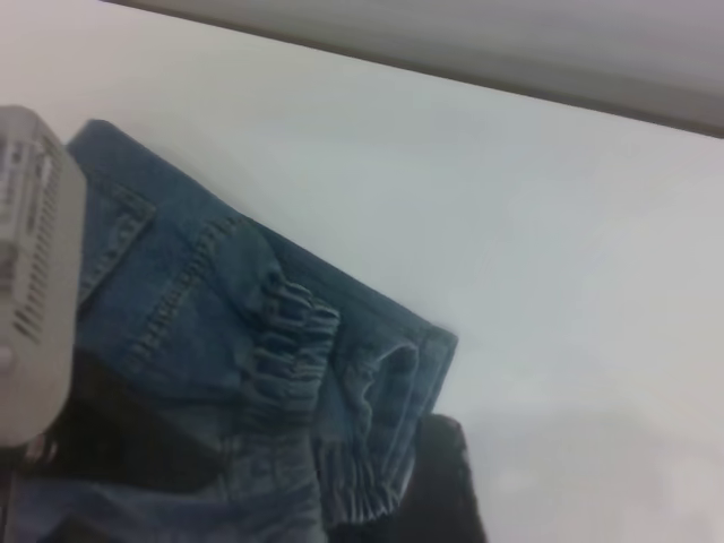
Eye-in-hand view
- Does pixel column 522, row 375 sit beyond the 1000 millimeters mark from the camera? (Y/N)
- N.
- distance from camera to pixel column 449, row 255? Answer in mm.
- 456 millimeters.
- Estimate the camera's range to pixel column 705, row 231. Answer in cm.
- 44.8 centimeters.
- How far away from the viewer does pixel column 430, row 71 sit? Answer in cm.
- 53.9 centimeters.
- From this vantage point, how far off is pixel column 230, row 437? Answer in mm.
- 400 millimeters.
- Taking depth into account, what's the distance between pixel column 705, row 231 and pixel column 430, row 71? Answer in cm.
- 23.1 centimeters.
